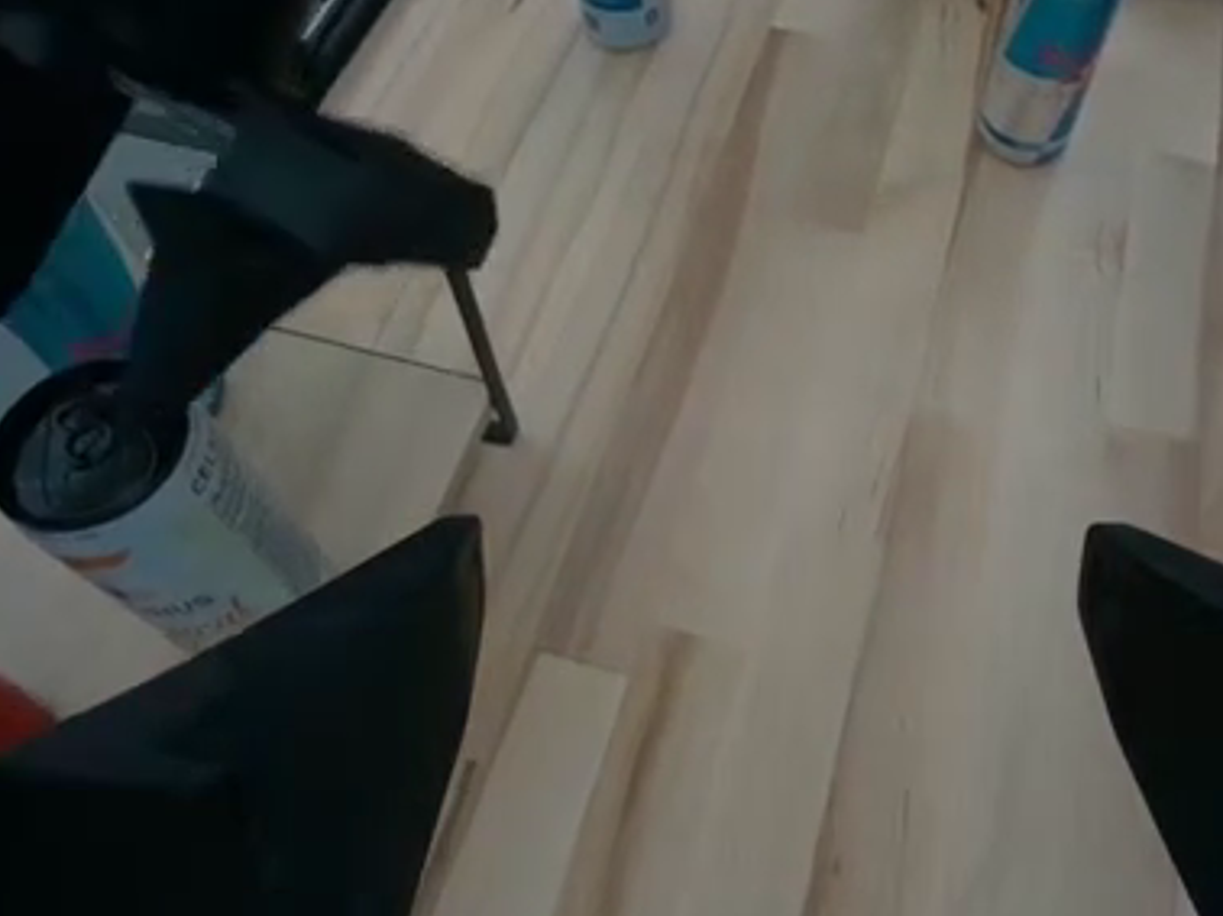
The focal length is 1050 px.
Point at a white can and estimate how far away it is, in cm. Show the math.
Position in the image: (143, 503)
Edge pixels: (92, 577), (219, 435)
Apparent span = sqrt((219 - 92)**2 + (577 - 435)**2) = 191 px
Real span ~ 5.2 cm
Distance = focal length * real span / apparent span = 1050 * 5.2 / 191 = 28.6 cm
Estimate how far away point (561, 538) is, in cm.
48.6
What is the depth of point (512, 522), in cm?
49.2
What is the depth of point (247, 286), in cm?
25.2
